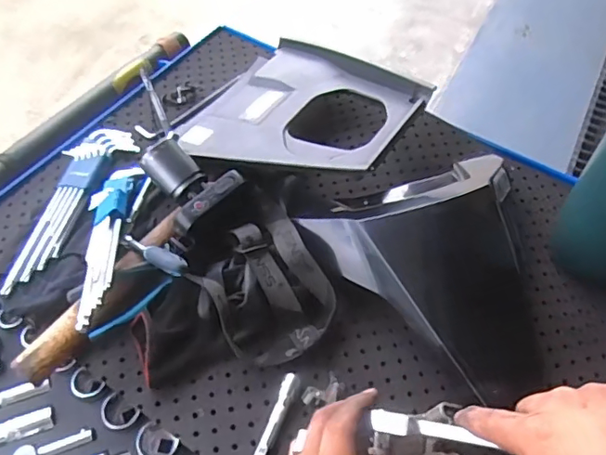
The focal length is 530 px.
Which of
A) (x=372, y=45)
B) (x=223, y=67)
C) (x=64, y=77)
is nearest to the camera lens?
(x=223, y=67)

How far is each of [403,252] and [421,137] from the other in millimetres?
170

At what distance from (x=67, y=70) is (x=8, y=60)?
279 mm

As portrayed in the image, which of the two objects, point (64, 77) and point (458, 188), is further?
point (64, 77)

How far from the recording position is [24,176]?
0.646 m

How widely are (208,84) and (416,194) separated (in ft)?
1.125

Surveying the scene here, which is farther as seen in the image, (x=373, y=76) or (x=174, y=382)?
(x=373, y=76)

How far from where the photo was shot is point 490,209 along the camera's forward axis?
0.514 meters

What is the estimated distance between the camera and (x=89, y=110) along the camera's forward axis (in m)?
0.748

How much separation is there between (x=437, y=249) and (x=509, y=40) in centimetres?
223.1

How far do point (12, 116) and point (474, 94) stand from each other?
1.907m

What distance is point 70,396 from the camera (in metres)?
0.564

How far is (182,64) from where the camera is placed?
29.56 inches

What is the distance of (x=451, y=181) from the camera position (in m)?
0.560

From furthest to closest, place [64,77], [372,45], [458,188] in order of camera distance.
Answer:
1. [372,45]
2. [64,77]
3. [458,188]

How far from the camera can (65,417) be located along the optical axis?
557 mm

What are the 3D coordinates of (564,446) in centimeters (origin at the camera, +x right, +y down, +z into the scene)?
(13.9, 11.6, 27.6)

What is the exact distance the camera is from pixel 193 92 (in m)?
0.710

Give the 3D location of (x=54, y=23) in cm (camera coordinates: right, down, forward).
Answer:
(-111.4, -91.4, 244.6)

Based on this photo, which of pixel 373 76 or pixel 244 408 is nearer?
pixel 244 408

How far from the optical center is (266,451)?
0.444 meters

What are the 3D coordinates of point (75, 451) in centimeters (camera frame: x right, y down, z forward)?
(-22.4, 22.1, 53.7)

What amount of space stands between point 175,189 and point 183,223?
4.8 cm
